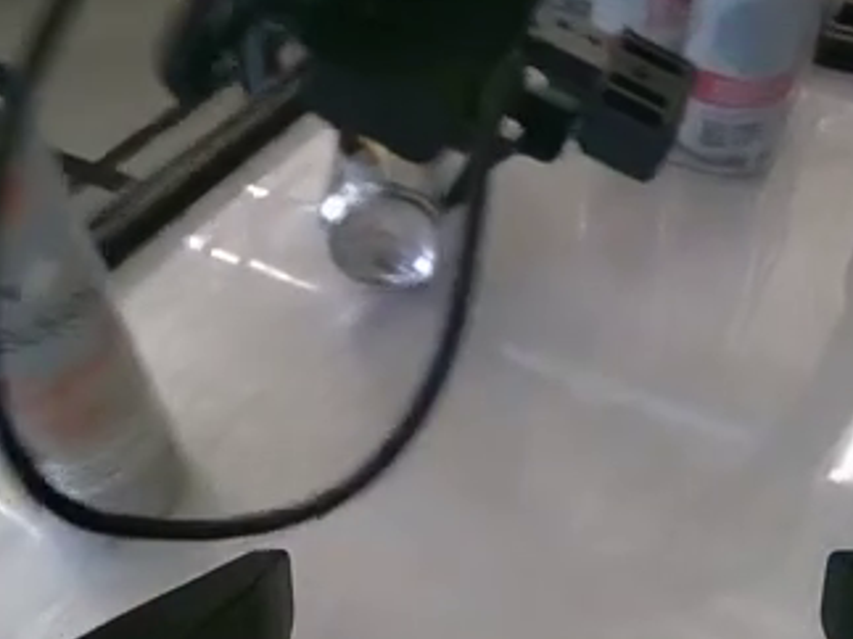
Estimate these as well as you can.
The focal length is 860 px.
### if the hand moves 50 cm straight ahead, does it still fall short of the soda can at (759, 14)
no

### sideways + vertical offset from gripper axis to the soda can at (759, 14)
11.3 cm to the right, 10.9 cm up

